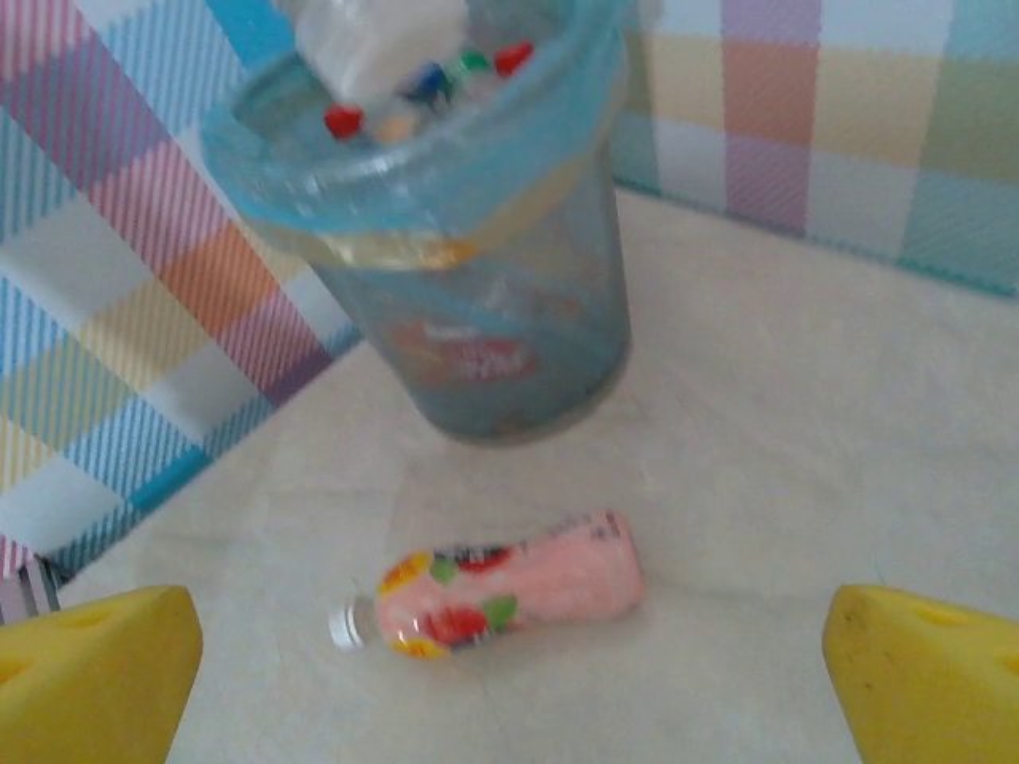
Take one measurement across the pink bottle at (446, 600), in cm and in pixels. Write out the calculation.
Actual size ≈ 20.5 cm
Opposite edges: (330, 627), (636, 557)
Apparent size = √((636 - 330)² + (627 - 557)²) = 314 px
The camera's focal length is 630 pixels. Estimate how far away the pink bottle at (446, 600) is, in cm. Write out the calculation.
Distance = focal length · actual size / apparent size = 630 · 20.5 / 314 = 41.1 cm
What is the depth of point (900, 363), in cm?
46.9
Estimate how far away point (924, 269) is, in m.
0.54
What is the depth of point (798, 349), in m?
0.51
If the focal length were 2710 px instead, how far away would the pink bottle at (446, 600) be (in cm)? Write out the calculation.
Distance = focal length · actual size / apparent size = 2710 · 20.5 / 314 = 176.9 cm
